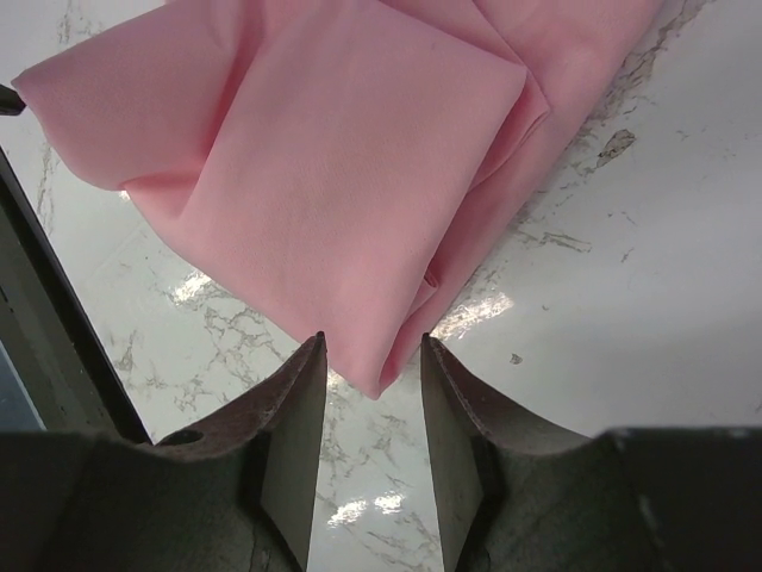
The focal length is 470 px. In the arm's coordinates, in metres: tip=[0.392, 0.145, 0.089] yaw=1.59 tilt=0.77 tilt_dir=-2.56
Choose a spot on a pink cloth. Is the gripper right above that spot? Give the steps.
Pink cloth: at (331, 154)
Where the gripper would land: (445, 300)
Offset right in the image ≈ -0.039 m
Offset up in the image ≈ 0.063 m
Image right, in the arm's axes = (cos(yaw), sin(yaw)) = (cos(1.59), sin(1.59)) = (-0.019, 1.000)
Image up, in the arm's axes = (-sin(yaw), cos(yaw)) = (-1.000, -0.019)
Move = offset right · image right + offset up · image up = -0.039 · (-0.019, 1.000) + 0.063 · (-1.000, -0.019) = (-0.062, -0.040) m
New position = tip + move = (0.392, 0.145) + (-0.062, -0.040) = (0.330, 0.105) m
Length of the move = √((-0.062)² + (-0.040)²) = 0.074 m
Lined up (within 0.02 m)? 0.074 ≥ 0.02, so no
